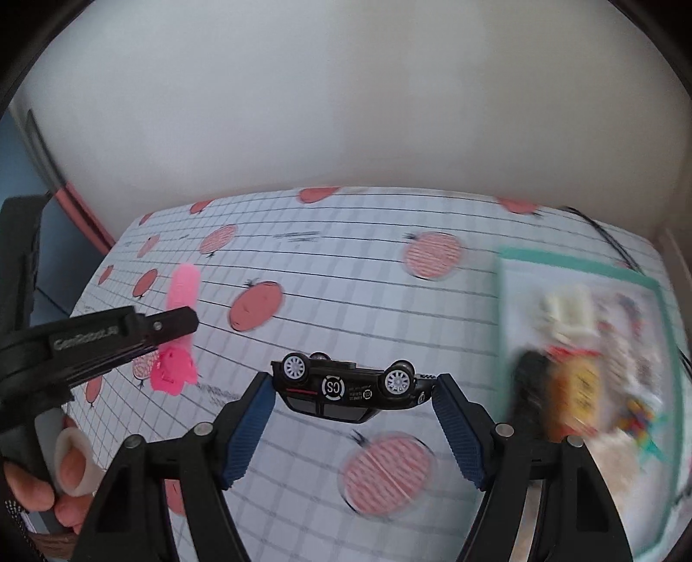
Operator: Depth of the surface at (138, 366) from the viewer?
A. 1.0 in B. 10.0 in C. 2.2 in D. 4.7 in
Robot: B
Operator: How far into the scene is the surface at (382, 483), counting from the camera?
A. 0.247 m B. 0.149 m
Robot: B
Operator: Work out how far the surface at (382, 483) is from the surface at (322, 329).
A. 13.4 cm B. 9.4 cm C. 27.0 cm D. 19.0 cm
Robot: A
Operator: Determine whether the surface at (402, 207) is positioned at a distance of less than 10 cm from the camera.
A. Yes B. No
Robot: B
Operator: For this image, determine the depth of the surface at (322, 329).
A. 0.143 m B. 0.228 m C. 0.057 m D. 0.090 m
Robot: B
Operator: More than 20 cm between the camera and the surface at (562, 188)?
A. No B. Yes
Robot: B
